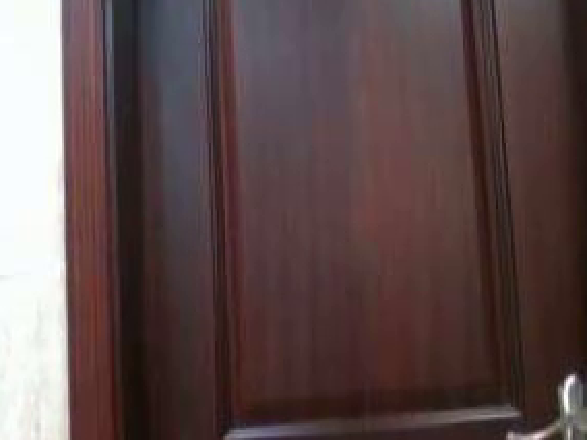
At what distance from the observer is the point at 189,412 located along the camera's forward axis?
101.5cm

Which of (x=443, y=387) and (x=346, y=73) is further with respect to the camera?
(x=346, y=73)

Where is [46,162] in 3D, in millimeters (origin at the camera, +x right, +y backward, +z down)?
(-382, -1031, -67)

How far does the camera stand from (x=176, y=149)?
1.089 meters

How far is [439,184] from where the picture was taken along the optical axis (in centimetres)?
103.7

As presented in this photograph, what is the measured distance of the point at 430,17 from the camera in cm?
108.0

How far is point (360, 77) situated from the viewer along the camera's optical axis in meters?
1.079

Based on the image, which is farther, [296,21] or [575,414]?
[296,21]

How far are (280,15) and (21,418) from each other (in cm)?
62.2

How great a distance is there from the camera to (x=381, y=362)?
3.287 ft

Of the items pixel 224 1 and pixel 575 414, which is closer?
pixel 575 414

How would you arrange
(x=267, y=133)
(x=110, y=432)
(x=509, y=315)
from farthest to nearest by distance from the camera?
1. (x=267, y=133)
2. (x=509, y=315)
3. (x=110, y=432)

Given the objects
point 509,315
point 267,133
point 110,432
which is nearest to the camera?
point 110,432

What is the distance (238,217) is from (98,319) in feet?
0.825

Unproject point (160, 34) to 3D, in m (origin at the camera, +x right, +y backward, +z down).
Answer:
(-0.220, -1.125, -0.228)

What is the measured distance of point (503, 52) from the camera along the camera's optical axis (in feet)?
3.469

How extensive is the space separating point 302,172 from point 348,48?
164 mm

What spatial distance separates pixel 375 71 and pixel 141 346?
1.585 ft

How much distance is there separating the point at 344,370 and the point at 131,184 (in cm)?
39.2

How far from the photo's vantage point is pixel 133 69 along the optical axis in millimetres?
1092

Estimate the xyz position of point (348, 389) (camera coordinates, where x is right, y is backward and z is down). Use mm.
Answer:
(82, -1000, 191)

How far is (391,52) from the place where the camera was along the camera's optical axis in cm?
107.9

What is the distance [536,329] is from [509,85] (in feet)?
0.912
